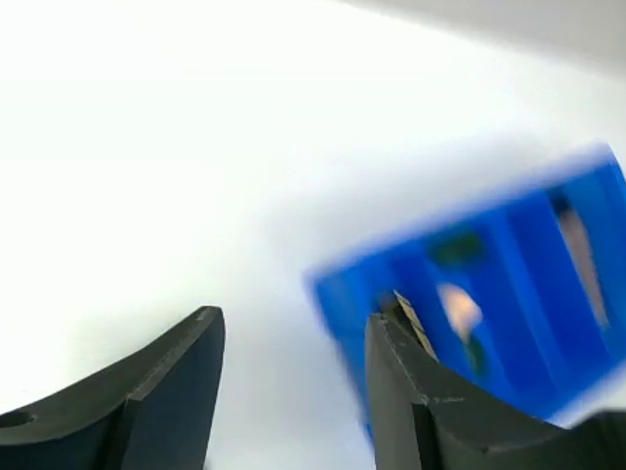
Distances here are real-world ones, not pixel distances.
[INFO] direct distance the spot at x=416, y=14–the spot at x=591, y=128: 28 cm
[INFO] the spot at x=353, y=362 camera depth: 47 cm
[INFO] which farther the spot at x=591, y=128 or the spot at x=378, y=235: the spot at x=591, y=128
[INFO] range the spot at x=155, y=45 to the spot at x=378, y=235: 26 cm
